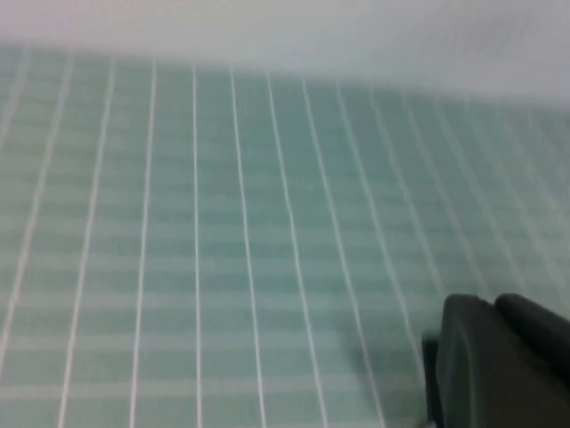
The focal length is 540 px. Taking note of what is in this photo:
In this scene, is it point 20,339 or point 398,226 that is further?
point 398,226

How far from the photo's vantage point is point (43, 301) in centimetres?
42.9

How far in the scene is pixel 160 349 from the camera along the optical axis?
0.423 meters

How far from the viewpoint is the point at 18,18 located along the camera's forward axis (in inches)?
24.31

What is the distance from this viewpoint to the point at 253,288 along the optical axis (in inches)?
18.91

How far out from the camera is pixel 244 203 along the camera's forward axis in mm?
546

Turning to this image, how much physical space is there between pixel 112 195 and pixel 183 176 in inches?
2.90

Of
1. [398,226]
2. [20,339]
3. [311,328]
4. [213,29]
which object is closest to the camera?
[20,339]

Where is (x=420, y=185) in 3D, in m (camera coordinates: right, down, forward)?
(0.161, -0.043, 0.624)

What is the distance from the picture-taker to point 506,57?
738 millimetres

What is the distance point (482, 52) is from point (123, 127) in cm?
47.8

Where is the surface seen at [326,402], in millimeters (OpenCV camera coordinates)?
(35, 142, 425)

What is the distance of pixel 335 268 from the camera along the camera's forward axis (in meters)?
0.515

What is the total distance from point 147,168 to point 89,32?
214 millimetres

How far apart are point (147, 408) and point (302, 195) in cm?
27.1

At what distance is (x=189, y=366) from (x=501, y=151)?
1.633 ft

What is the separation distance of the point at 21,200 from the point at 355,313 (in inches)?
12.53

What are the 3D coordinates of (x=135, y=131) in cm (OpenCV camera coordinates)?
(-15.7, -9.8, 58.2)

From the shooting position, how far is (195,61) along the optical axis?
687 mm

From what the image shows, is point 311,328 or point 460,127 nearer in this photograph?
point 311,328

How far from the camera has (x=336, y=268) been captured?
51.6 cm

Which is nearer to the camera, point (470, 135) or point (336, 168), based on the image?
point (336, 168)

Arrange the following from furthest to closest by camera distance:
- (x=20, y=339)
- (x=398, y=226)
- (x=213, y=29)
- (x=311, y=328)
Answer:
(x=213, y=29) > (x=398, y=226) > (x=311, y=328) > (x=20, y=339)
